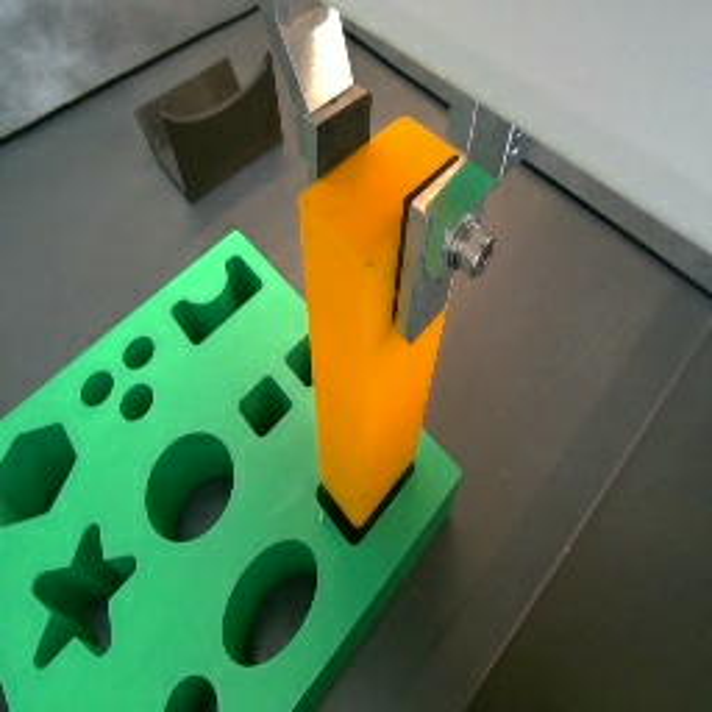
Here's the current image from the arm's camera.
Distance of point (515, 179) from the lens? Measure in cm. Round it. -> Approx. 44 cm
depth of point (34, 165)
Measure in cm. Round it. -> Approx. 50 cm
depth of point (677, 365) relative to point (465, 182), how much more
Measure in cm. Round it. -> Approx. 21 cm
Judge whether point (171, 585) lies more than 10 cm away from the camera. Return a boolean. -> True
depth of point (198, 137)
Measure in cm. Round it. -> Approx. 42 cm
Could you estimate how far point (607, 287) is from the camera? Measure in cm. Round it. -> Approx. 38 cm
From point (465, 182), how far is point (515, 179)? Measure in cm. Round it. -> Approx. 36 cm
